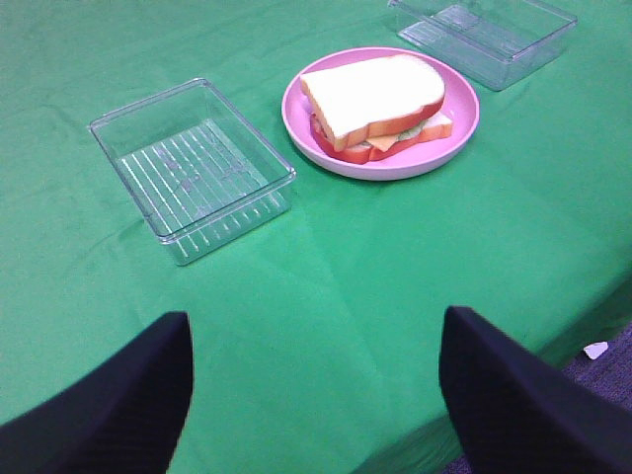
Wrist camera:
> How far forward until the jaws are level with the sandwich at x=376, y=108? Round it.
Roughly 15 inches
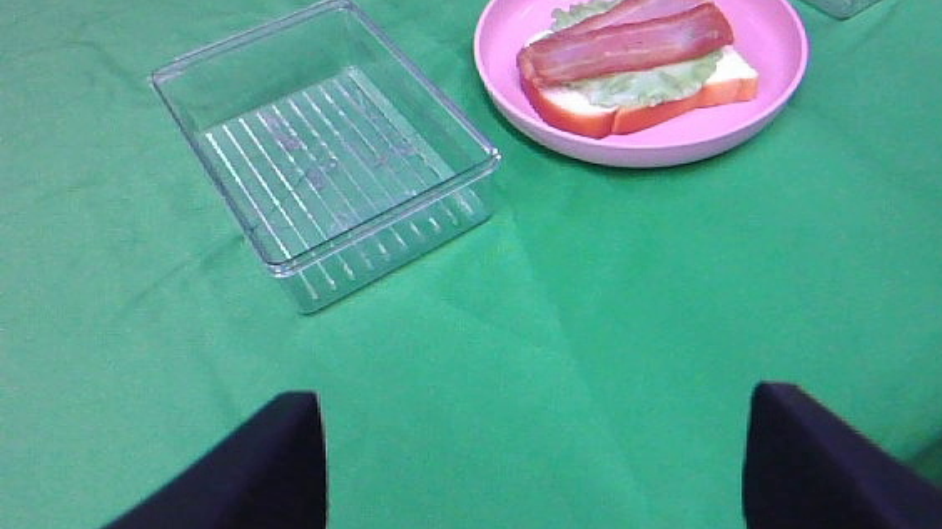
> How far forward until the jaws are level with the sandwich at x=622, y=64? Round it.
Roughly 16 inches
